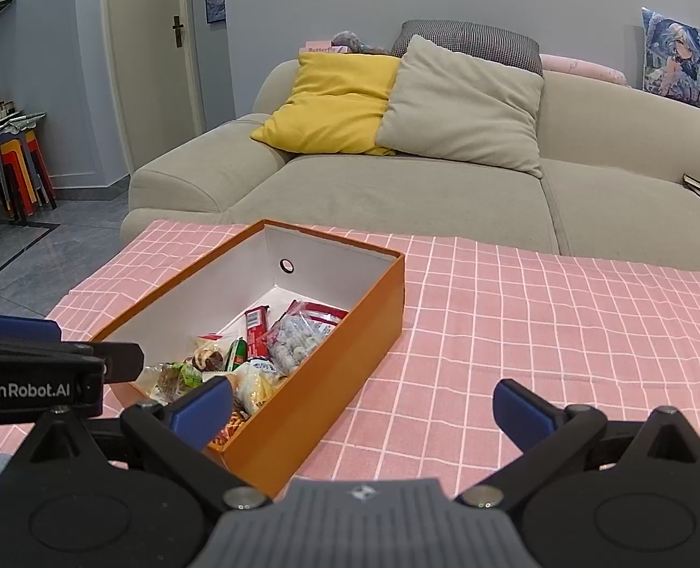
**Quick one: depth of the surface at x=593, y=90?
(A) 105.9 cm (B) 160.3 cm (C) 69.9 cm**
(A)

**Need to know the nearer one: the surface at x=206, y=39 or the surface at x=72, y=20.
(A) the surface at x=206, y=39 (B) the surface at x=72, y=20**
(B)

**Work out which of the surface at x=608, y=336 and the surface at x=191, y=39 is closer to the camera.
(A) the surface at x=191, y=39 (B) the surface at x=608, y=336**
(B)

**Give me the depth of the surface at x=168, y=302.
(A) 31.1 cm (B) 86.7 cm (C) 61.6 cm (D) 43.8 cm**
(D)

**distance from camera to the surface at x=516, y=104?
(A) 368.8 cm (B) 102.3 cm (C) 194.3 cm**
(B)

